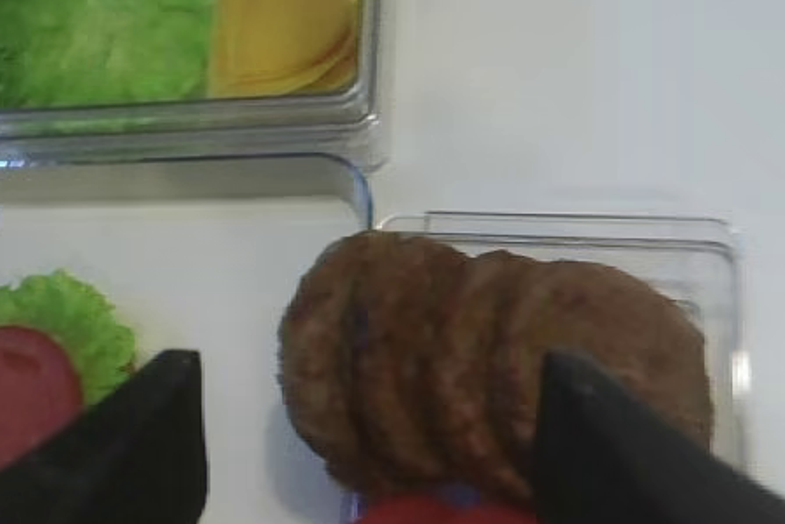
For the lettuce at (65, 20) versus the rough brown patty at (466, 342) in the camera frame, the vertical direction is up.
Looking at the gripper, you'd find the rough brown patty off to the right in this shot.
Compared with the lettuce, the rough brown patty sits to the right in the photo.
